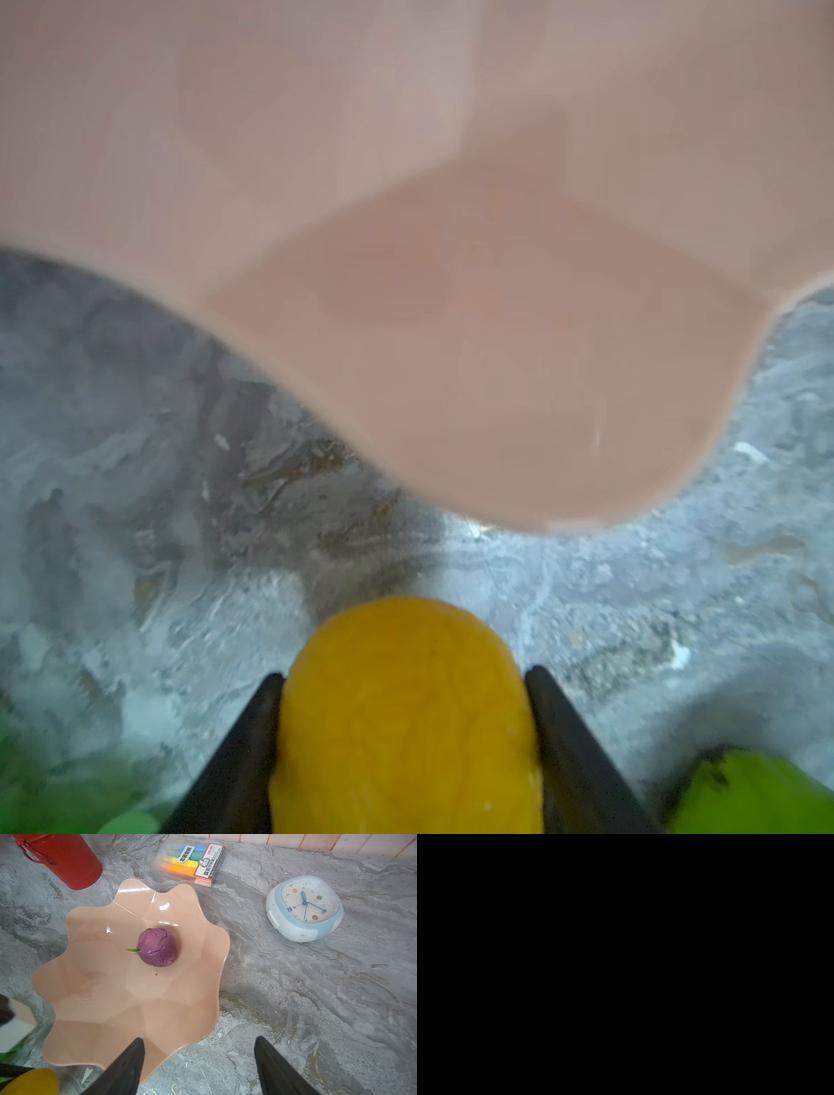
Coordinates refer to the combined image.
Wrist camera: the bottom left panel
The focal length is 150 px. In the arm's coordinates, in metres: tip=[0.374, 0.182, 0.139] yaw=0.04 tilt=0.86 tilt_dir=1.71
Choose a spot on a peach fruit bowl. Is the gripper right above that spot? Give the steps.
Peach fruit bowl: pixel (94, 1037)
Spot straight below the gripper: (203, 1037)
Error right in the picture ≈ -0.140 m
Error up in the picture ≈ -0.002 m
Picture right, in the arm's axes = (cos(yaw), sin(yaw)) = (cos(0.04), sin(0.04)) = (0.999, 0.040)
Picture up, in the arm's axes = (-sin(yaw), cos(yaw)) = (-0.040, 0.999)
Move = error right × picture right + error up × picture up = -0.140 × (0.999, 0.040) + (-0.002) × (-0.040, 0.999) = (-0.140, -0.008) m
Target = tip + move = (0.374, 0.182) + (-0.140, -0.008) = (0.234, 0.174) m
Length of the move = √((-0.140)² + (-0.008)²) = 0.140 m
Lined up (within 0.02 m)? 0.140 ≥ 0.02, so no
